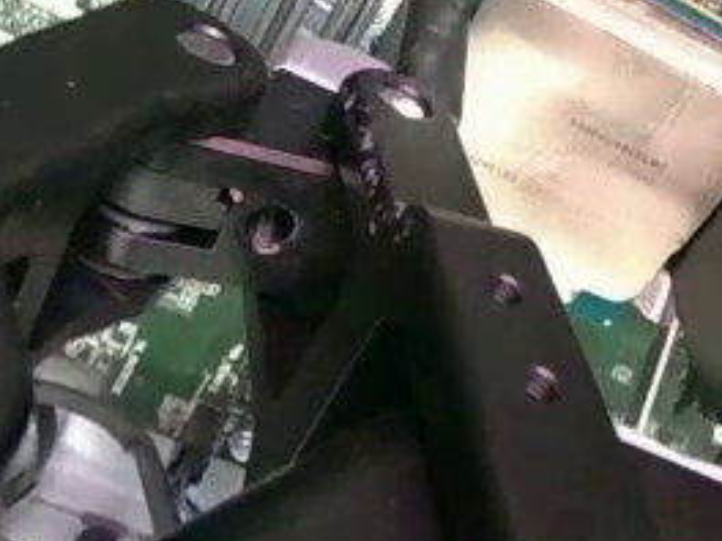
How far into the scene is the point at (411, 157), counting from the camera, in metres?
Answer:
0.104 m
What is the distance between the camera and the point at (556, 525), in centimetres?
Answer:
6.7 cm
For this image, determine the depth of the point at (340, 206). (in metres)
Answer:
0.107 m
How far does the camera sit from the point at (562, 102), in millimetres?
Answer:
140 mm
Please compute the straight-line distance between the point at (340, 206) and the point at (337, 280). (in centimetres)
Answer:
0.8 cm
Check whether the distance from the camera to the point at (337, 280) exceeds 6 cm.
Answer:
yes
